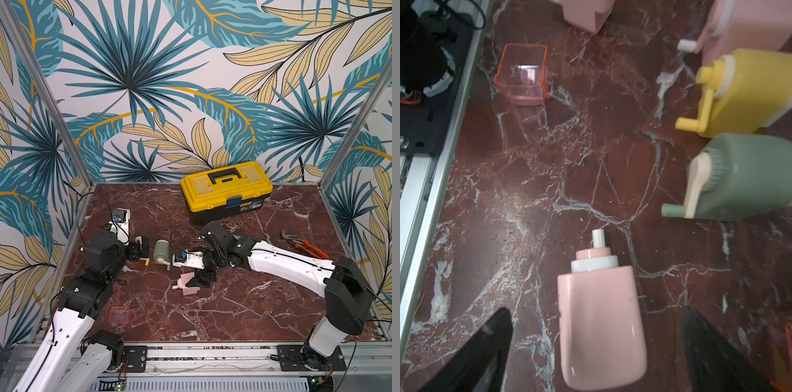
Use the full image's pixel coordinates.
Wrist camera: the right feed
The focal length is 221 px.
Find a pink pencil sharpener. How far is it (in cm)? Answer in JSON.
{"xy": [600, 322], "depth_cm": 13.7}
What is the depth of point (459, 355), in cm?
6.8
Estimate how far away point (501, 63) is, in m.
0.26
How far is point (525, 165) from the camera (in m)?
0.25
